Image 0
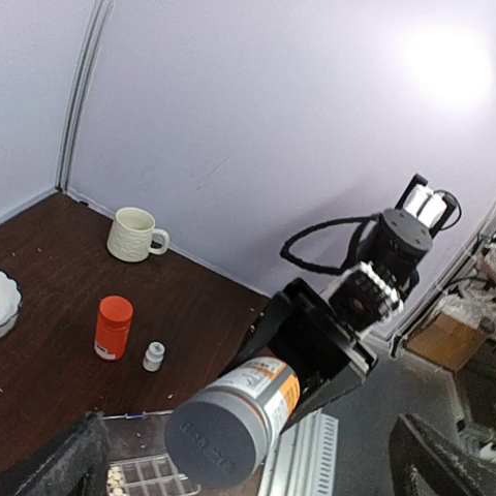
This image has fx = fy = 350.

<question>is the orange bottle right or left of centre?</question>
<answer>left</answer>
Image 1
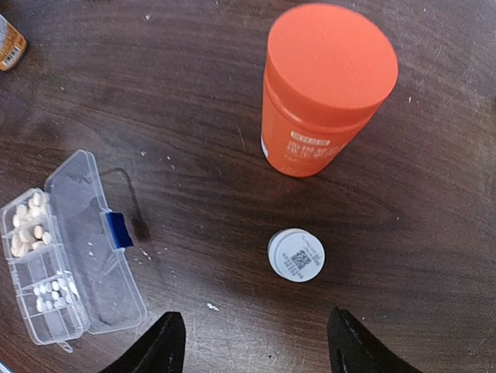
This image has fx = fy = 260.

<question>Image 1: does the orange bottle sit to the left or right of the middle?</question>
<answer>right</answer>
